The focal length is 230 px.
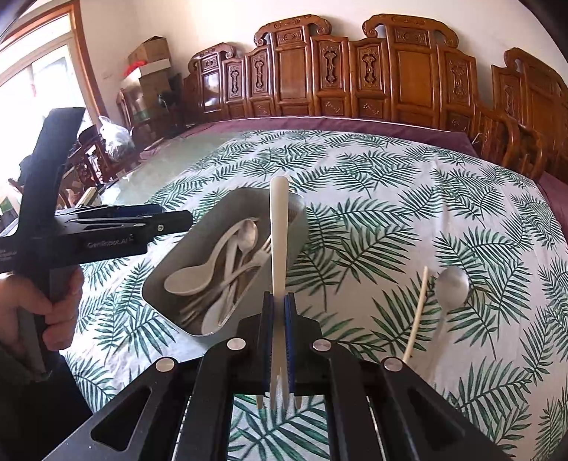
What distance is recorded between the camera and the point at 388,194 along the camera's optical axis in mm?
349

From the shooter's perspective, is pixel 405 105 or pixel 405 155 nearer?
pixel 405 155

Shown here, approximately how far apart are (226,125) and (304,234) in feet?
4.461

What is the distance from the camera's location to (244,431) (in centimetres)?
13.7

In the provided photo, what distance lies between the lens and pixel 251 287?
195 mm

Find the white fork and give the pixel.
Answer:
(278, 246)

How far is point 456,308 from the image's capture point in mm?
185

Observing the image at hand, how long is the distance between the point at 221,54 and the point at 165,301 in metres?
1.756

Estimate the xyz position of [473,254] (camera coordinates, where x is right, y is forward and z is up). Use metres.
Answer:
(0.256, 0.228, -0.027)

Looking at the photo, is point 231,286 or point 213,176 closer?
point 231,286

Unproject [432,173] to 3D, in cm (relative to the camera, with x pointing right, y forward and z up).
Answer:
(30.0, 38.3, 11.9)

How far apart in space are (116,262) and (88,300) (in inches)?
3.64

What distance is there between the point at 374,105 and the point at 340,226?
1044mm

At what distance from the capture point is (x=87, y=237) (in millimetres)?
94

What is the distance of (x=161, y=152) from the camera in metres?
0.833

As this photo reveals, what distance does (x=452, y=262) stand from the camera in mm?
230

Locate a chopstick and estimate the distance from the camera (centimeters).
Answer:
[417,312], 19.3 centimeters

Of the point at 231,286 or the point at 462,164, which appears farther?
the point at 462,164

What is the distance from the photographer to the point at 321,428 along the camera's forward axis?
13.3cm
